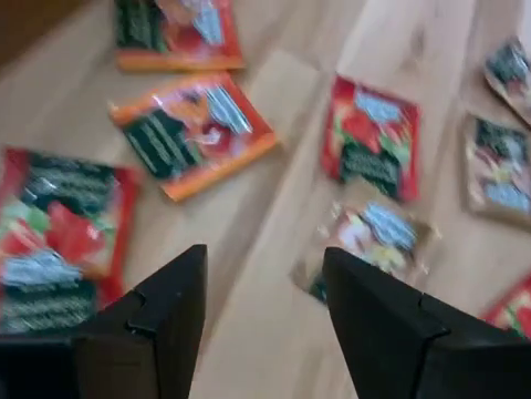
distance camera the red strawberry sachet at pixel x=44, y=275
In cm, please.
16.2 cm.
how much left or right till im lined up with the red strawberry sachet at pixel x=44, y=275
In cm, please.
Left: 9.9 cm.
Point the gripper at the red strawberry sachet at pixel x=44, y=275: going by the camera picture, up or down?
Down.
